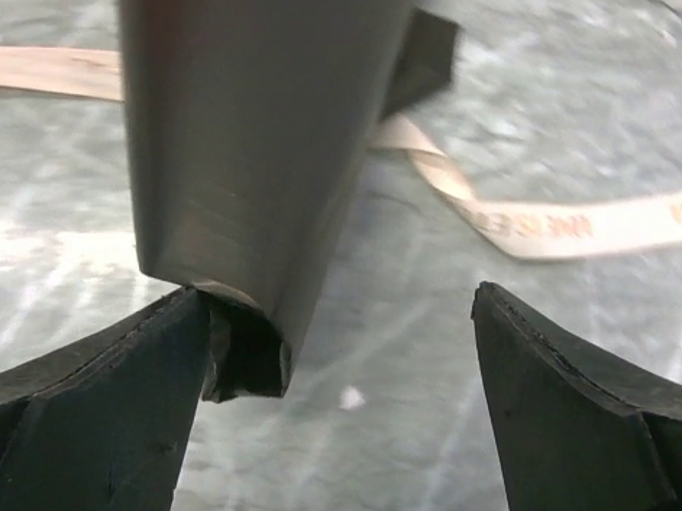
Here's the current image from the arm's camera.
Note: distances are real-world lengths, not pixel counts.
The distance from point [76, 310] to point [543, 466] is 0.197 m.
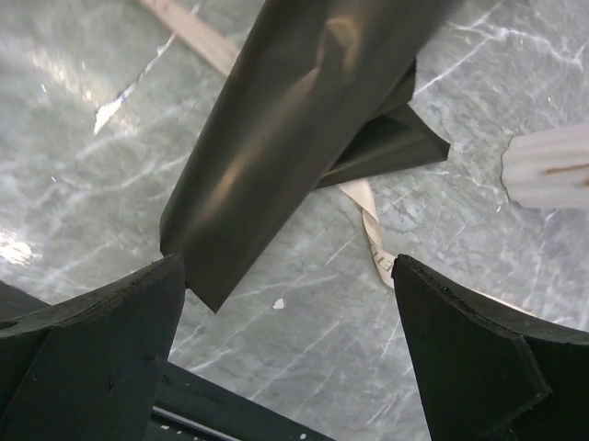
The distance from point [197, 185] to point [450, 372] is 0.161 m.
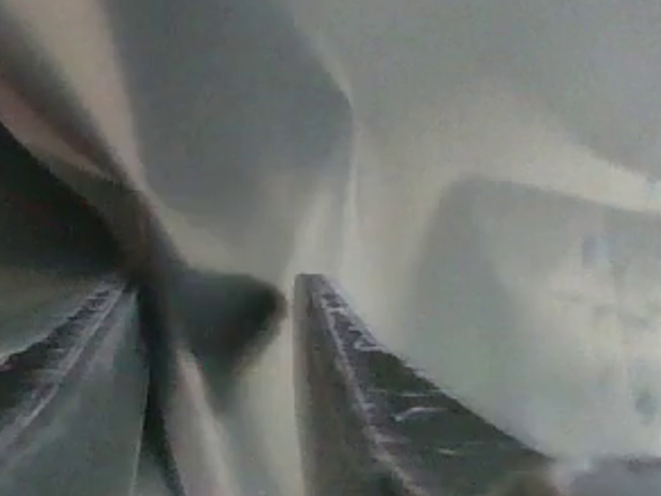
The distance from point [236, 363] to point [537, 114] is 0.088 m.
